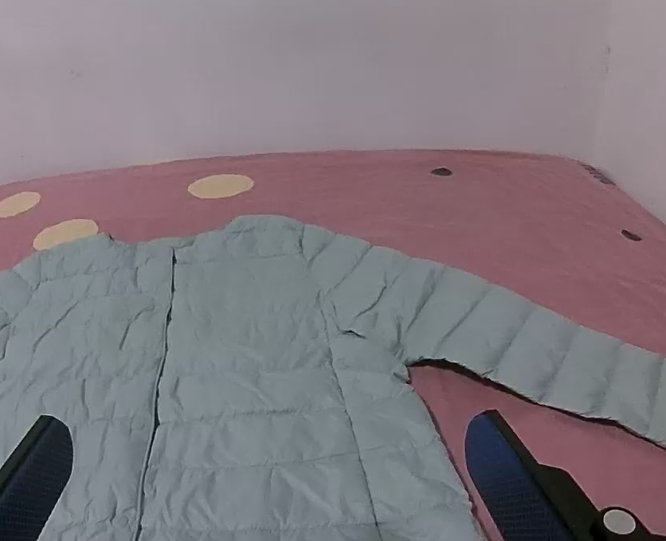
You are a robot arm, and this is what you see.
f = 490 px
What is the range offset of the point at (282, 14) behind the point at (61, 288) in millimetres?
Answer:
Around 318 mm.
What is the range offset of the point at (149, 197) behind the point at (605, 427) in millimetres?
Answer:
Around 422 mm.
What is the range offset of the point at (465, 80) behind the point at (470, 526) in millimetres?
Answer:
Around 667 mm.
